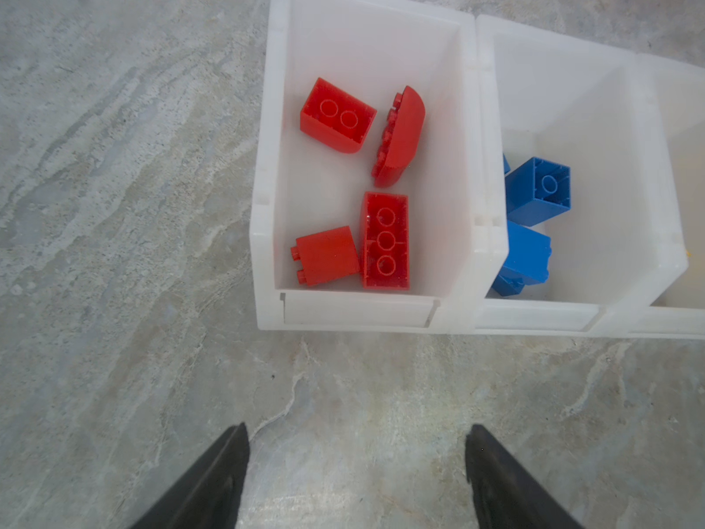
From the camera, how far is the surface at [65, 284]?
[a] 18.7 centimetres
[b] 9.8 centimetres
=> a
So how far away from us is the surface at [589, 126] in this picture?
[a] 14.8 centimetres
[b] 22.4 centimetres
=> b
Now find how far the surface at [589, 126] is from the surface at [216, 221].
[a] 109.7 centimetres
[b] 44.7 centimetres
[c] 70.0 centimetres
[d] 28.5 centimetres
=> d
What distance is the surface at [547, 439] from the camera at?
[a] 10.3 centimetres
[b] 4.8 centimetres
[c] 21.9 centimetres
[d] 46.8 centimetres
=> c
